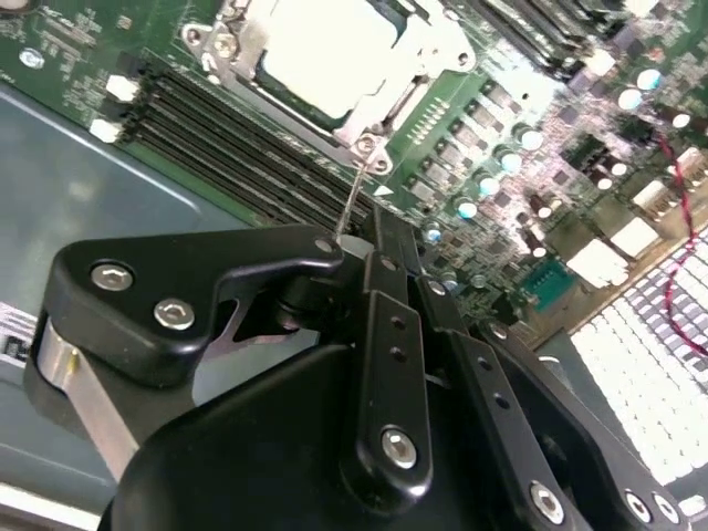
depth to the cpu at (322, 50) = 17 cm.
straight-line distance the spot at pixel (627, 246) to the cpu at (322, 50) = 15 cm.
Euclidean distance the spot at pixel (684, 355) to the spot at pixel (176, 38) = 23 cm.
camera depth of the spot at pixel (56, 370) = 7 cm.
depth to the spot at pixel (684, 355) = 16 cm.
Distance (the spot at pixel (580, 405), the spot at pixel (313, 354)) = 6 cm.
the spot at pixel (627, 246) depth from viewpoint = 19 cm.
3D dist the spot at pixel (56, 370) to the spot at pixel (297, 318) = 5 cm.
